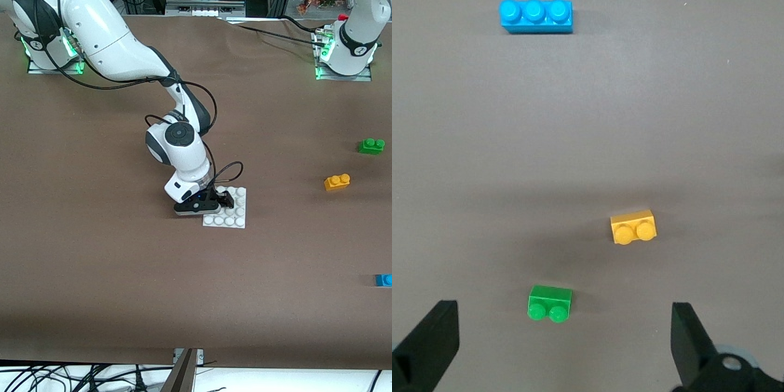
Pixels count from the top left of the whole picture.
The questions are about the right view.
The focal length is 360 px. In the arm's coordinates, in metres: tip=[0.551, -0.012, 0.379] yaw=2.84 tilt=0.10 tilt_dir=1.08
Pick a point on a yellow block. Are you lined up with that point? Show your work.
Yellow block: pixel (633, 226)
Going straight down, the gripper lands at: (587, 168)
Offset right in the picture ≈ 0.066 m
Offset up in the picture ≈ -0.078 m
Picture right, in the arm's axes = (cos(yaw), sin(yaw)) = (cos(2.84), sin(2.84)) = (-0.955, 0.297)
Picture up, in the arm's axes = (-sin(yaw), cos(yaw)) = (-0.297, -0.955)
Move = offset right · picture right + offset up · picture up = 0.066 · (-0.955, 0.297) + (-0.078) · (-0.297, -0.955) = (-0.040, 0.094) m
Goal = tip + move = (0.551, -0.012) + (-0.040, 0.094) = (0.511, 0.082) m
Distance to move = √((-0.040)² + 0.094²) = 0.102 m
Lined up (within 0.02 m)? 0.102 ≥ 0.02, so no
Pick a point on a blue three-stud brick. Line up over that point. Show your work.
Blue three-stud brick: pixel (537, 16)
Going straight down, the gripper lands at: (587, 168)
Offset right in the picture ≈ -0.059 m
Offset up in the picture ≈ 0.207 m
Picture right, in the arm's axes = (cos(yaw), sin(yaw)) = (cos(2.84), sin(2.84)) = (-0.955, 0.297)
Picture up, in the arm's axes = (-sin(yaw), cos(yaw)) = (-0.297, -0.955)
Move = offset right · picture right + offset up · picture up = -0.059 · (-0.955, 0.297) + 0.207 · (-0.297, -0.955) = (-0.005, -0.215) m
Goal = tip + move = (0.551, -0.012) + (-0.005, -0.215) = (0.546, -0.227) m
Distance to move = √((-0.005)² + (-0.215)²) = 0.215 m
Already lined up (within 0.02 m)? 0.215 ≥ 0.02, so no
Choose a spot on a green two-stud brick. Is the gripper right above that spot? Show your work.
Green two-stud brick: pixel (550, 302)
Going straight down, the gripper lands at: (587, 168)
Offset right in the picture ≈ -0.056 m
Offset up in the picture ≈ -0.196 m
Picture right, in the arm's axes = (cos(yaw), sin(yaw)) = (cos(2.84), sin(2.84)) = (-0.955, 0.297)
Picture up, in the arm's axes = (-sin(yaw), cos(yaw)) = (-0.297, -0.955)
Move = offset right · picture right + offset up · picture up = -0.056 · (-0.955, 0.297) + (-0.196) · (-0.297, -0.955) = (0.112, 0.171) m
Goal = tip + move = (0.551, -0.012) + (0.112, 0.171) = (0.663, 0.159) m
Distance to move = √(0.112² + 0.171²) = 0.204 m
Lined up (within 0.02 m)? 0.204 ≥ 0.02, so no
